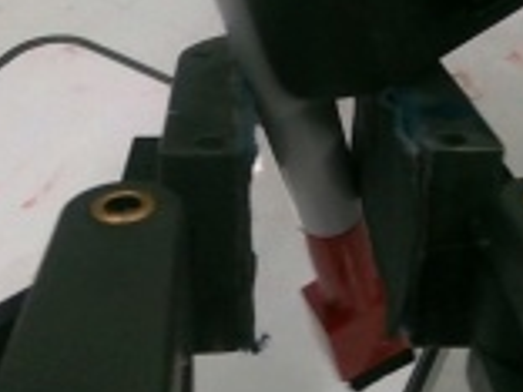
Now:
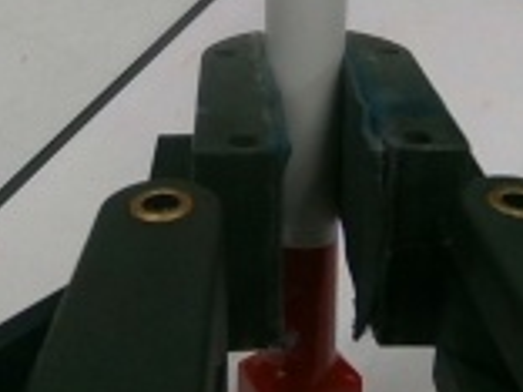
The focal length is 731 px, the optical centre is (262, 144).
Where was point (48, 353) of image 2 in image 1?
on the gripper
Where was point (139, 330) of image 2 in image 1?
on the gripper
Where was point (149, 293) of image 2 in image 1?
on the gripper
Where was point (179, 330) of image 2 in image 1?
on the gripper
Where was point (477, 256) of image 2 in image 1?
on the gripper
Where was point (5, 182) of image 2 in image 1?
out of view
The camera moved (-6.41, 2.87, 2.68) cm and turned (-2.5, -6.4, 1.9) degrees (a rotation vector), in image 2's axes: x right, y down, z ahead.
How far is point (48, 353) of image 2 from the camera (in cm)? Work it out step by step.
Match in image 1: it moves with the camera, so can't triangulate
Depth: about 5.7 cm
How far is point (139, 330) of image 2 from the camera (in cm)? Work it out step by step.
Match in image 1: it moves with the camera, so can't triangulate
Depth: about 5.9 cm
